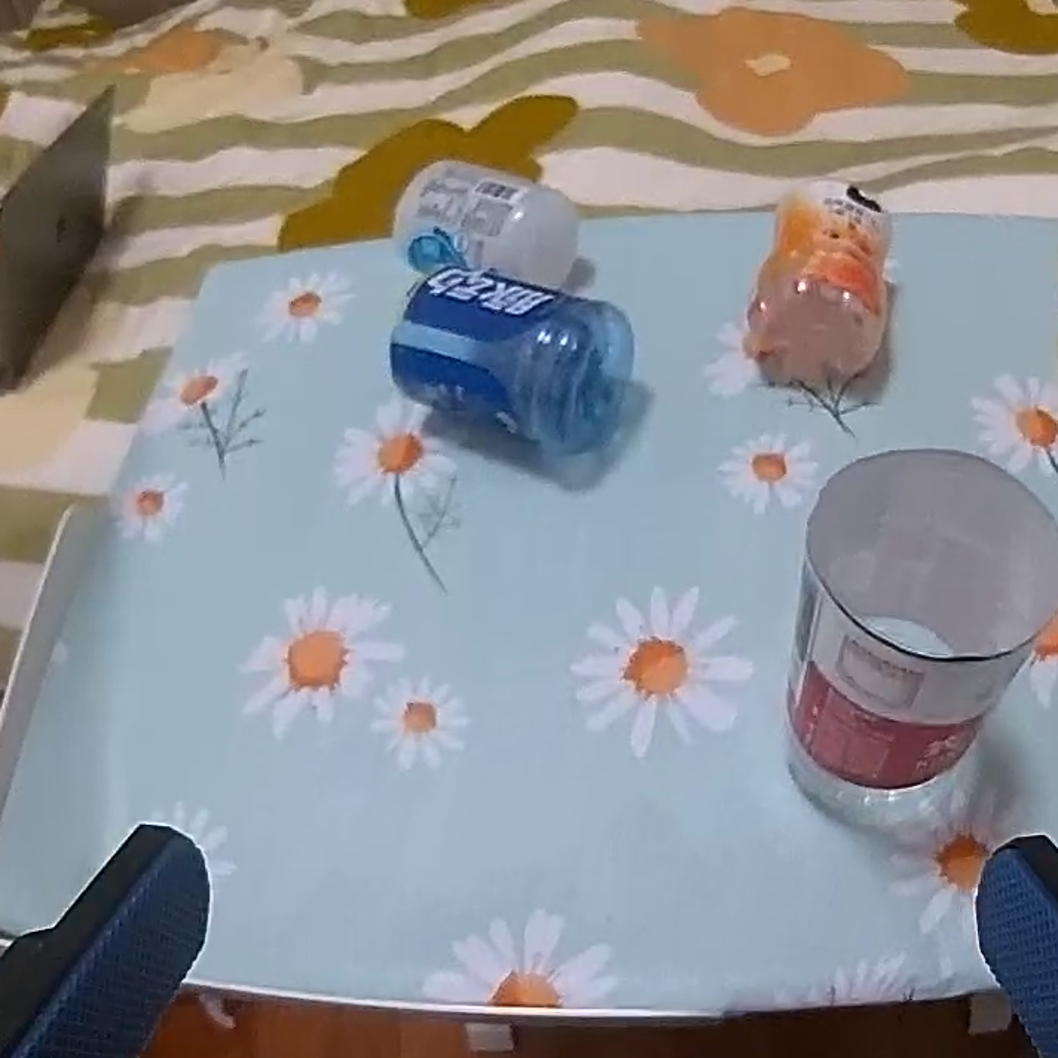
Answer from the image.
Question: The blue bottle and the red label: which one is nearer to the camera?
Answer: red label

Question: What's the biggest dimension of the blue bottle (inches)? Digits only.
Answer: 4.0

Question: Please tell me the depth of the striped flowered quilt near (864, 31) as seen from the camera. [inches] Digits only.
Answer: 36.2

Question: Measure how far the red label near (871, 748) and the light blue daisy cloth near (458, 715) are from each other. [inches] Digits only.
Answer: 6.1

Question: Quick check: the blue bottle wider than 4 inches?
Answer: nope

